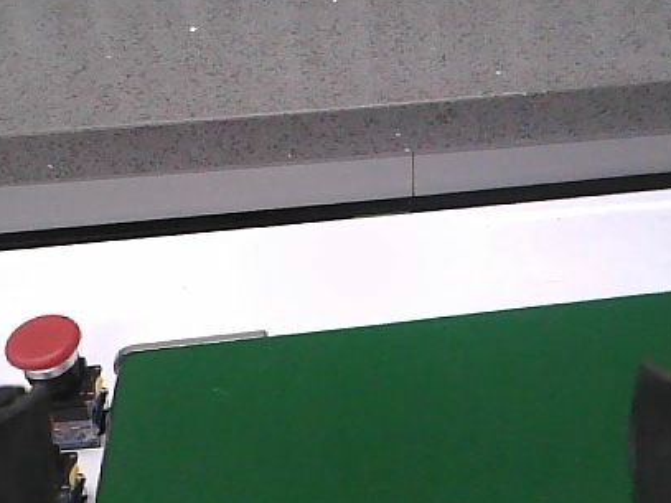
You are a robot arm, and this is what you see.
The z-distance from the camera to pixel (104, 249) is 603 mm.
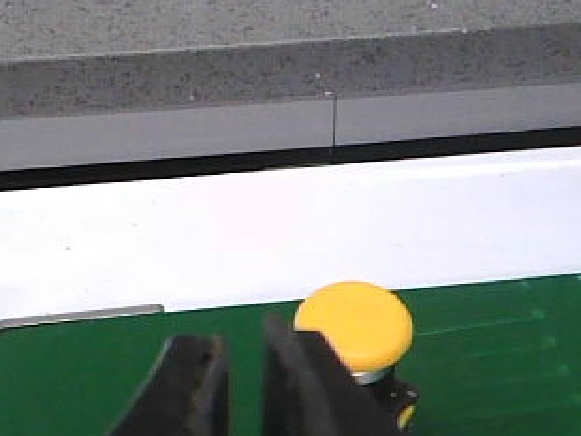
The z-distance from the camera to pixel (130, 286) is 524 mm.
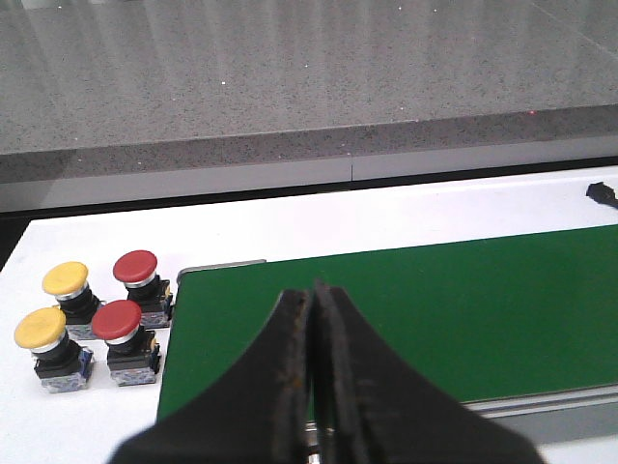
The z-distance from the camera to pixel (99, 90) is 674 mm.
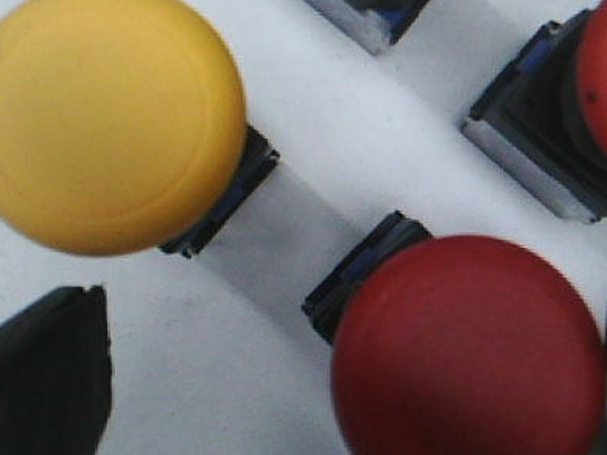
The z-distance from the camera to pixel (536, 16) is 180 mm.
